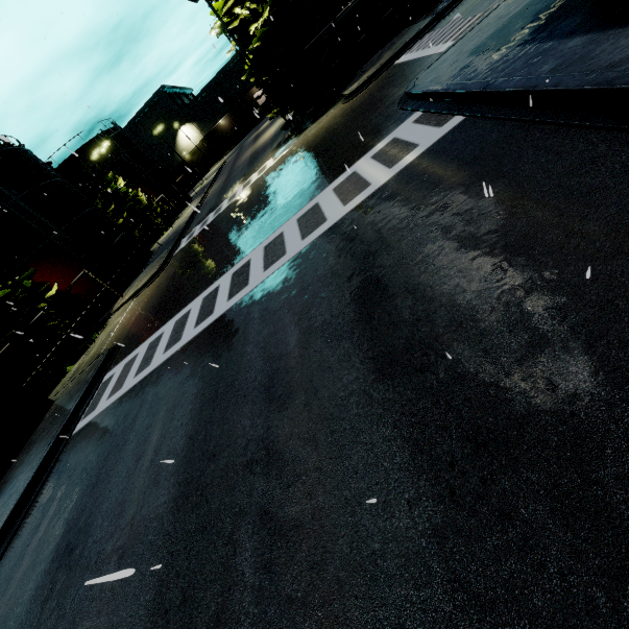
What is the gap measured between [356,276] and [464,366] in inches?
115

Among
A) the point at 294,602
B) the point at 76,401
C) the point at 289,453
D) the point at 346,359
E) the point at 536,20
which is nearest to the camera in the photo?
the point at 294,602

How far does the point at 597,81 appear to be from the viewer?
4624mm

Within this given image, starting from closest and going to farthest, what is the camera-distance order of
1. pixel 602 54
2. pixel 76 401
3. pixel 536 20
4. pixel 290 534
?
pixel 290 534
pixel 602 54
pixel 536 20
pixel 76 401

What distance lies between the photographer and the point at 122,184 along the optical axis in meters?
38.4

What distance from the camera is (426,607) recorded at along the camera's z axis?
2.41 metres

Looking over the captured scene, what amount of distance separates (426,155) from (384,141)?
3.00m

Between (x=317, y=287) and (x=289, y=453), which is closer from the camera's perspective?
(x=289, y=453)

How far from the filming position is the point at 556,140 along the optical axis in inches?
191

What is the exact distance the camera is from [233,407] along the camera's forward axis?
19.1 feet

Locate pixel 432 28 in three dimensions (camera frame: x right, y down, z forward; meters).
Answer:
(5.71, -13.84, 16.19)

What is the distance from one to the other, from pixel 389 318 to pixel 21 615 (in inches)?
323

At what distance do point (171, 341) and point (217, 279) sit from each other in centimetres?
272

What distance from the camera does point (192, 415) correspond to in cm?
656

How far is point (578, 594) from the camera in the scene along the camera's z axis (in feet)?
6.55

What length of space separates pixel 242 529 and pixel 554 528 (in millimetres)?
3202

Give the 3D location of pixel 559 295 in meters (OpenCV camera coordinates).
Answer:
(2.42, -0.19, 3.29)

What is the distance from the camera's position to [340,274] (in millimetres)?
6388

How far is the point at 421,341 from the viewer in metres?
4.04

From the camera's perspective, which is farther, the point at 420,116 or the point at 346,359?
the point at 420,116

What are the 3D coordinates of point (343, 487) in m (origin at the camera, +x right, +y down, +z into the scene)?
(0.30, 1.79, 3.45)

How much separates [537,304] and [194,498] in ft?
16.8

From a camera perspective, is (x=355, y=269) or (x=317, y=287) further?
(x=317, y=287)
